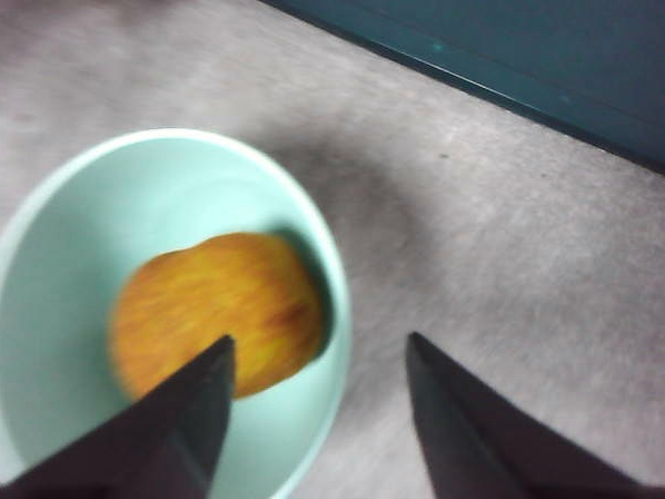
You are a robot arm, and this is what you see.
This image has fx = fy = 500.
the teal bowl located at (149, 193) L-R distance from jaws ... 62mm left
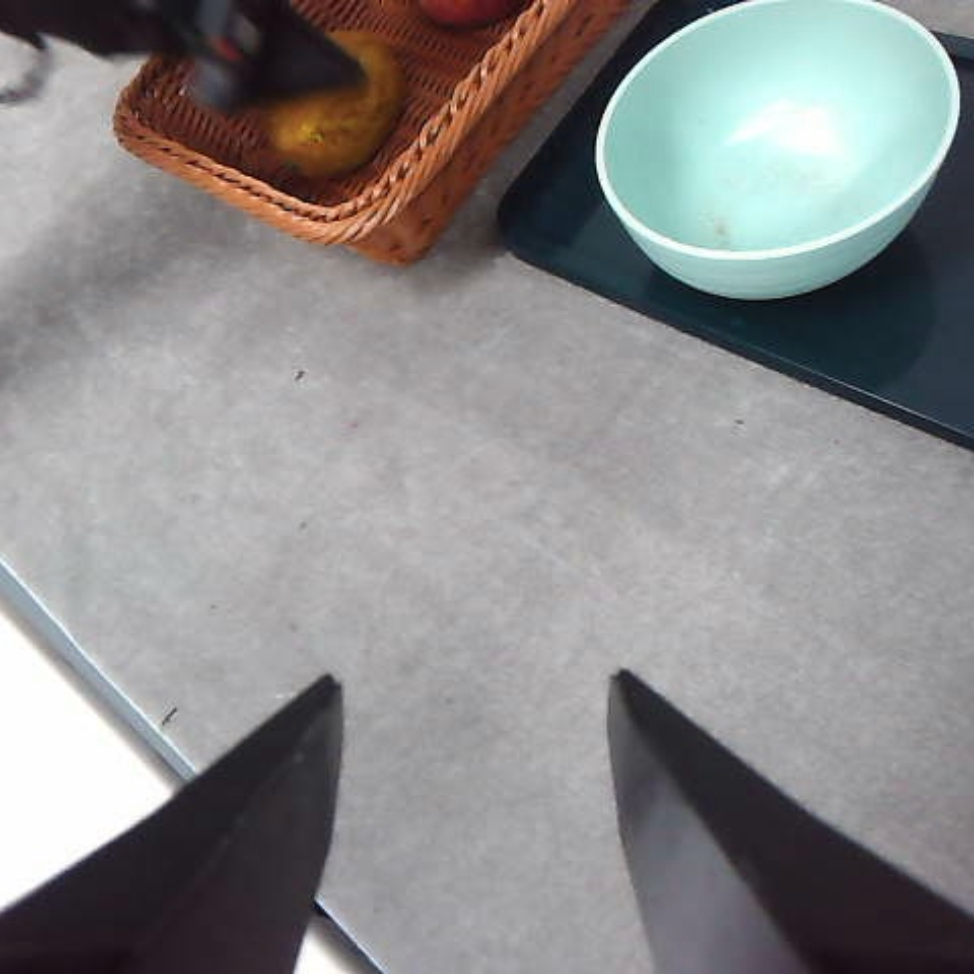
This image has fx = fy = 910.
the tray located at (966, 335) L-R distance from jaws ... 172mm right
